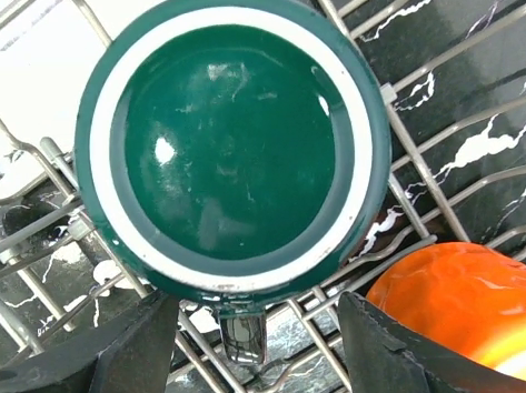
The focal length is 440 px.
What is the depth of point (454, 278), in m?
0.159
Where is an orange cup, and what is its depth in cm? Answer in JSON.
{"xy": [496, 316], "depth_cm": 13.0}
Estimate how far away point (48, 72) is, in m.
0.190
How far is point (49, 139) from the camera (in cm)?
19.3
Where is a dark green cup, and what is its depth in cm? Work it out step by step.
Pixel: (235, 139)
Edge pixels: (109, 46), (352, 250)
Apparent size = √((352 - 109)² + (250 - 46)²) = 317 px
Actual size ≈ 7.9 cm
Depth = focal length × actual size / apparent size = 440 × 7.9 / 317 = 11.0 cm
